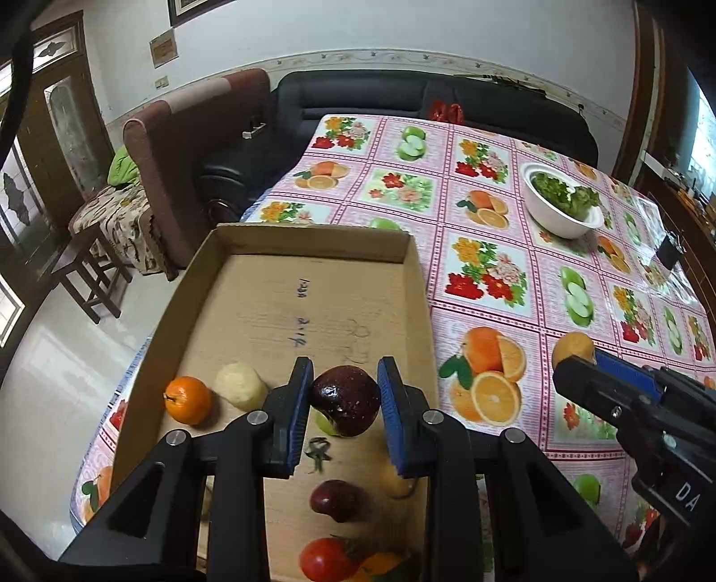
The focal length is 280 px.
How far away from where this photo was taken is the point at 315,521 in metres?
0.130

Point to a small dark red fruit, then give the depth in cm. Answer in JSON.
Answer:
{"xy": [337, 500], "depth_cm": 12.3}

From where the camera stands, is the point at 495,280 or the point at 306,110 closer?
the point at 495,280

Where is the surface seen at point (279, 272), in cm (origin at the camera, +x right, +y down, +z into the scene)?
(-6.4, -2.1, 26.6)

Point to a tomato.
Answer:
[327,560]

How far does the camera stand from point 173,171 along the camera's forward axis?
964 millimetres

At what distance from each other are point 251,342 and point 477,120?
1378mm

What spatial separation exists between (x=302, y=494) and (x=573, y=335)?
0.181 meters

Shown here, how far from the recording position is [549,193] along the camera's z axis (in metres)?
0.281

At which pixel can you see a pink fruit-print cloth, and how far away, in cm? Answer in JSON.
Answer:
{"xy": [492, 233], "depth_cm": 30.1}

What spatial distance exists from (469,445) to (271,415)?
60mm

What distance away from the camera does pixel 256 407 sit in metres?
0.164

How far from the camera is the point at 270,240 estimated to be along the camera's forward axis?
269 millimetres

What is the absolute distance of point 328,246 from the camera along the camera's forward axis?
268mm

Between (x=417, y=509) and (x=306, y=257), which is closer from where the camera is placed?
(x=417, y=509)

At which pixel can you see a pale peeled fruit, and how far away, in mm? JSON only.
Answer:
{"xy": [240, 386], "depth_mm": 158}

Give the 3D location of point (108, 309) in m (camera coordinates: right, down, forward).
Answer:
(-1.491, 0.098, 1.265)

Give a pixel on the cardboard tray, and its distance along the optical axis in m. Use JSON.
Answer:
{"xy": [313, 242], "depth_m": 0.267}

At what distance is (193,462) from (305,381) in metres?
0.053

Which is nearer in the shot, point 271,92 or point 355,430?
point 355,430

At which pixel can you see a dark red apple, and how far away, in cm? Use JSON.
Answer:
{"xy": [346, 399], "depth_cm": 10.0}

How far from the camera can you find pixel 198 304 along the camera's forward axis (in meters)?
0.236

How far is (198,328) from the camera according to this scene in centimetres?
22.5
